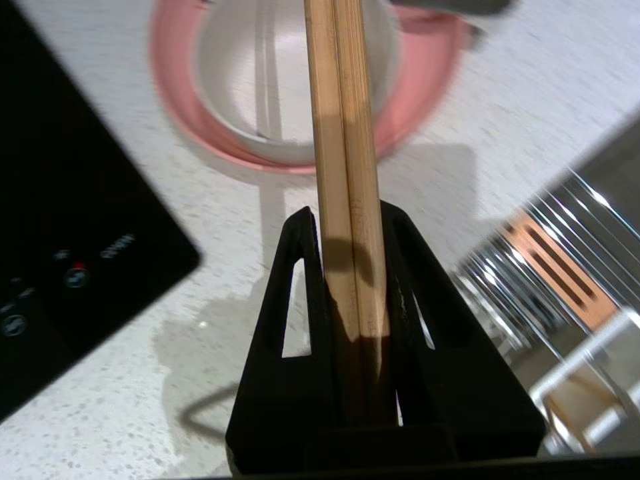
**Checking: how far is the surface at (210, 220) from my camera right now? Give it in inches. Round it.**
About 11 in.

**Measure the surface at (608, 57) to the surface at (73, 371), straight line. Give it in inches. Round it.**
About 15 in.

**Roughly how far is the surface at (253, 90) from the surface at (219, 286) in the actual scene? Give it in inches. Round it.**
About 5 in.

**The surface at (219, 286): more than 4.8 in from the lens or not? Reply YES or NO.**
YES.

**So how far away from us is the surface at (247, 71) in this picture? Give it in inches. Round it.**
About 11 in.

